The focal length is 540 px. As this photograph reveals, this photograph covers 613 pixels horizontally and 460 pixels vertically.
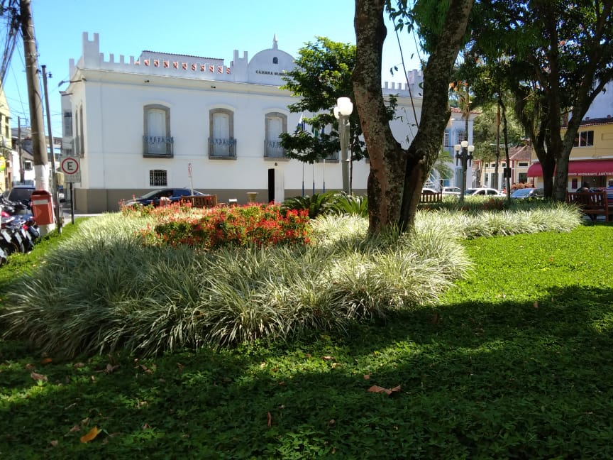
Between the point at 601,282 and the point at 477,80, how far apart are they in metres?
15.7

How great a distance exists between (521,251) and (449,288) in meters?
3.03

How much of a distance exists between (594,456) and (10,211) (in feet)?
44.0

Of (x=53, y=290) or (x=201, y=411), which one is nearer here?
(x=201, y=411)

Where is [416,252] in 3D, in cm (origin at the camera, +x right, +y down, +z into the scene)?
(135, 27, 658)

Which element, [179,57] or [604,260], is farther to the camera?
[179,57]

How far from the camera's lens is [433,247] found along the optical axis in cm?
692

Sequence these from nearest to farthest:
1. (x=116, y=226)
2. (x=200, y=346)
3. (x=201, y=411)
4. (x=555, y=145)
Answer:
(x=201, y=411), (x=200, y=346), (x=116, y=226), (x=555, y=145)

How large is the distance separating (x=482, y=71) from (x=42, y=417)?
63.1 ft

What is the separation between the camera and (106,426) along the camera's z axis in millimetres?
3206

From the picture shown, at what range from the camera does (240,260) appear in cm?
597

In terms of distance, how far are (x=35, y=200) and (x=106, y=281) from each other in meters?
8.75

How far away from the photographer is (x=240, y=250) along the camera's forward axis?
21.9 feet

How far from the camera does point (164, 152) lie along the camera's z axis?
102ft

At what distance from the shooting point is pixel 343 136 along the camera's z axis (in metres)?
13.0

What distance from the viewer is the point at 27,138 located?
6916cm

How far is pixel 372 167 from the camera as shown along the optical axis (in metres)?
7.38

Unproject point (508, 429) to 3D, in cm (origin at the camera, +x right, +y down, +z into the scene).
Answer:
(108, 107, 285)

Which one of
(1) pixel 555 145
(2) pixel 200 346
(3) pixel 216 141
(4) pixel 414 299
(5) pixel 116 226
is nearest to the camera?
(2) pixel 200 346

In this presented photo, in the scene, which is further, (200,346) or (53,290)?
(53,290)

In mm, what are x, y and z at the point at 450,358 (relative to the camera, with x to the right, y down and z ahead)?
(1090, 966, 4033)

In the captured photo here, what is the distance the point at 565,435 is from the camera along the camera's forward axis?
2791 millimetres

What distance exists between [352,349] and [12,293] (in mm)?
3553
